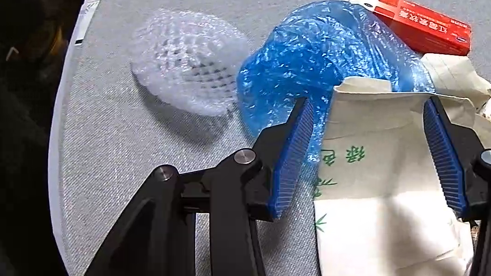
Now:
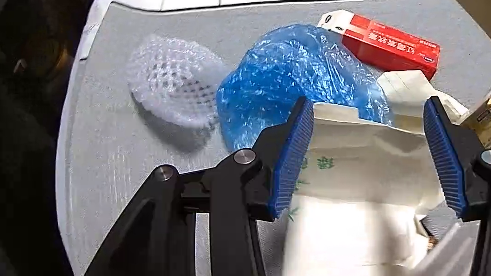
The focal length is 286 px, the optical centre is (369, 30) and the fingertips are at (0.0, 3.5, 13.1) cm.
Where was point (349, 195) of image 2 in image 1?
[382, 189]
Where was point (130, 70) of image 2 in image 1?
[134, 48]
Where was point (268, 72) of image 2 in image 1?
[299, 51]
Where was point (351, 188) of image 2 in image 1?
[386, 181]
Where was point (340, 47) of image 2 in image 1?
[381, 25]
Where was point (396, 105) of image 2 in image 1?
[442, 91]
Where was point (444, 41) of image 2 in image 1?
[473, 23]
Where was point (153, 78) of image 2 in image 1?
[162, 56]
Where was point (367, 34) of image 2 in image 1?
[397, 12]
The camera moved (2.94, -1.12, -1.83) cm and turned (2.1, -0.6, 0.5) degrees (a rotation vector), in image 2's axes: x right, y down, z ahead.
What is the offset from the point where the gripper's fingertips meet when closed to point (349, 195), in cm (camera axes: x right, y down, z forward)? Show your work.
In image 1: (382, 189)
Lens distortion: too large to triangulate
Depth ≈ 15.8 cm
Right of the camera ≈ -1.3 cm
Down from the camera ≈ 10.4 cm
From the fingertips = (right, down, depth) − fingertips = (-1.3, 10.4, 15.8) − (0.0, 3.5, 13.1) = (-1.3, 6.9, 2.7) cm
Would closing now pinch that exact spot? no
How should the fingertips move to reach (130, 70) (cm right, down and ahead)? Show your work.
In image 1: (134, 48)
Lens distortion: too large to triangulate
Depth ≈ 14.9 cm
Right of the camera ≈ -17.1 cm
Down from the camera ≈ 2.8 cm
From the fingertips = (right, down, depth) − fingertips = (-17.1, 2.8, 14.9) − (0.0, 3.5, 13.1) = (-17.1, -0.7, 1.8) cm
Would closing now pinch that exact spot? no
